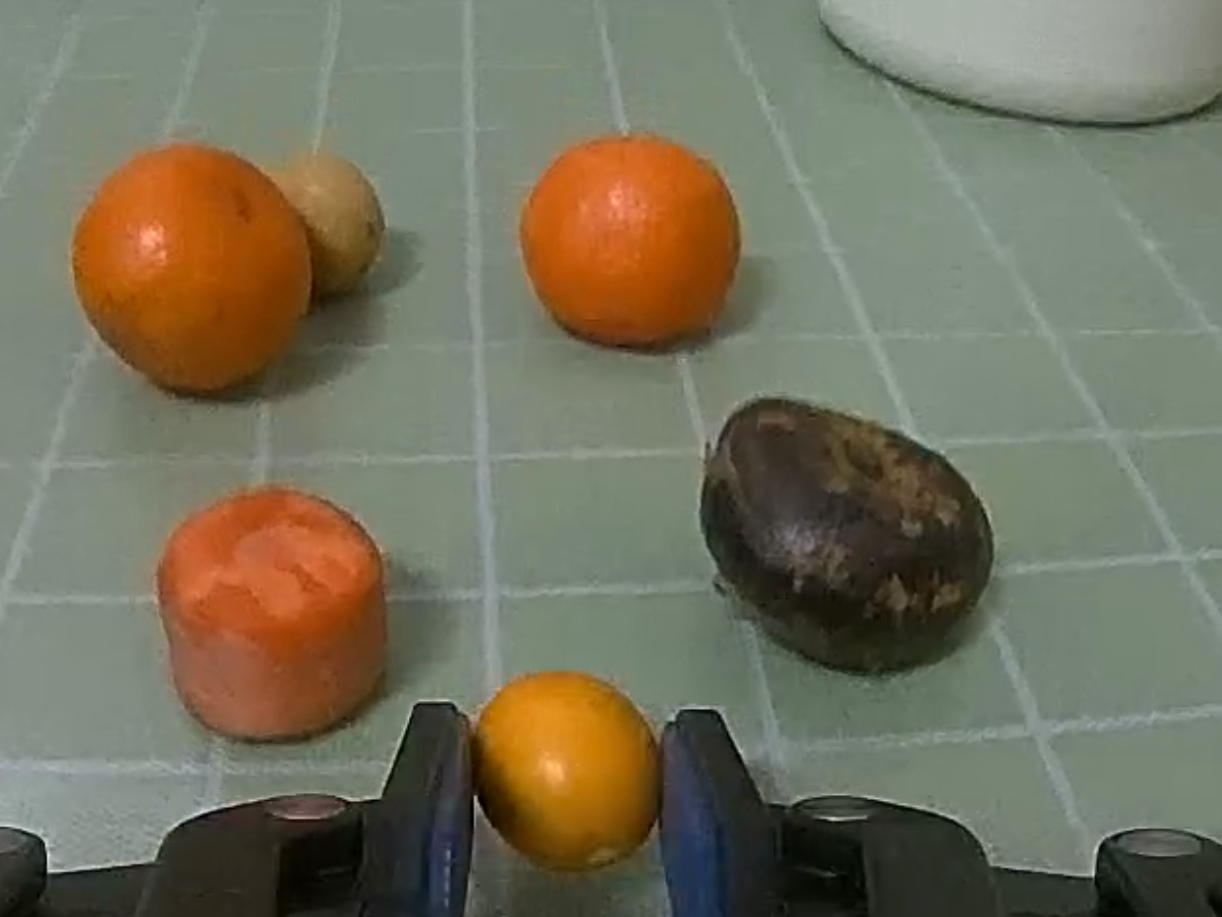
Input: With the small tan fruit seen at <335, 202> as the goal, is the required motion of the dark brown fruit seen at <846, 539> to the left or to the right in the image?
Output: Left.
Input: Is the dark brown fruit seen at <846, 539> wider than a width of 2.8 cm?
Output: Yes.
Input: Answer farther or closer: relative to the camera, which way must the dark brown fruit seen at <846, 539> move to reach the small tan fruit seen at <335, 202>?
Output: Farther.
Input: Is the dark brown fruit seen at <846, 539> located up or down from the small tan fruit seen at <335, 202>, as seen in the picture?
Output: Down.
